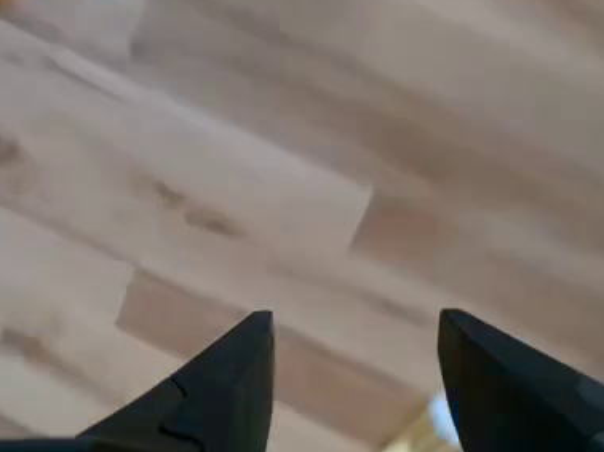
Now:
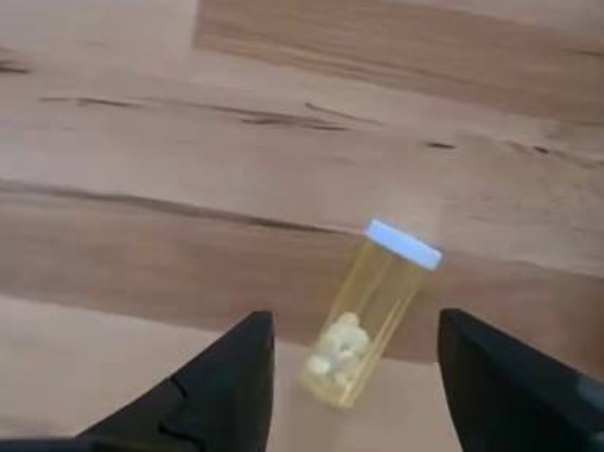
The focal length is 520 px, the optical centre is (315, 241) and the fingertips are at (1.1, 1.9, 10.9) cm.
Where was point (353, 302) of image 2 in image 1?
[419, 438]
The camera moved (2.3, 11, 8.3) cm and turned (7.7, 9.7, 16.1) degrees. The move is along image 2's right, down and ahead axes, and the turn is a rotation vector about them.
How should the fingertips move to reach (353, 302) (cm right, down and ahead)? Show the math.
Same point in image 1: (419, 438)
Lens distortion: small
Corrected for the turn = (419, 438) rotated by (-7.7, -9.7, -16.1) degrees = (396, 488)
Shift in y = 488 - 302 = 186 px
Pixels from centre = 488 - 241 = 247 px
Depth = (focal length * move down - pixels from centre * move ahead) / shift = (520 * 11 - 247 * 8.3) / 186 = (5720 - 2050.1) / 186 = 3669.9 / 186 = 19.7 cm
Right of the camera = (x - centre x) * depth / focal length = (353 - 315) * 19.7 / 520 = 1.4 cm
Down from the camera = (y - centre y) * depth / focal length = (302 - 241) * 19.7 / 520 = 2.3 cm
Offset = (right, down, depth) - fingertips = (1.4, 2.3, 19.7) - (1.1, 1.9, 10.9) = (0.3, 0.4, 8.8) cm
Between the fingers? no
